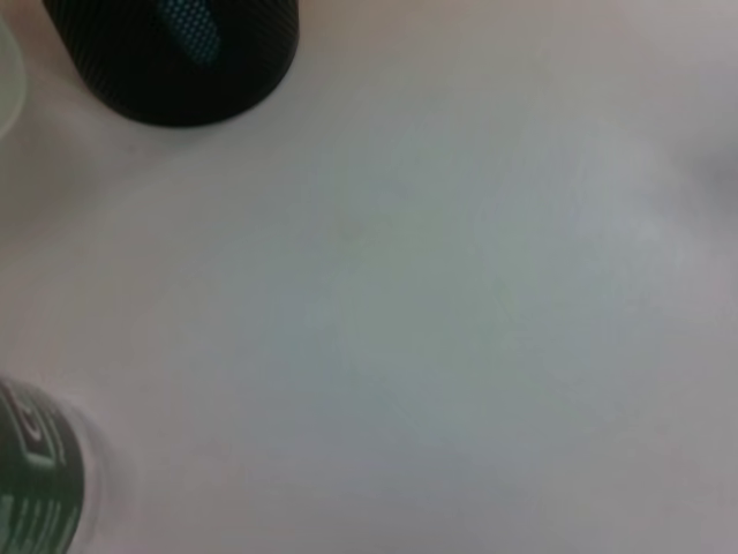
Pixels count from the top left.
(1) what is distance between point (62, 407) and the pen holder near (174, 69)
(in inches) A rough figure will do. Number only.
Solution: 4
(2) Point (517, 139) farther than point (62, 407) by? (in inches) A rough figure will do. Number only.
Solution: 2
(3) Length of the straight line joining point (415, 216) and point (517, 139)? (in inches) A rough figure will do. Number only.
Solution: 2
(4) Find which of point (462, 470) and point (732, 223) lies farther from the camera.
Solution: point (732, 223)
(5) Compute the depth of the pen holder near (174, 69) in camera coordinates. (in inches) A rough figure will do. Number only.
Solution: 8
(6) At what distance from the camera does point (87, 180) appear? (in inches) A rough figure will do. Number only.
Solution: 9
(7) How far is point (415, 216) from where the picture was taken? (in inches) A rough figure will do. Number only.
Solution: 9
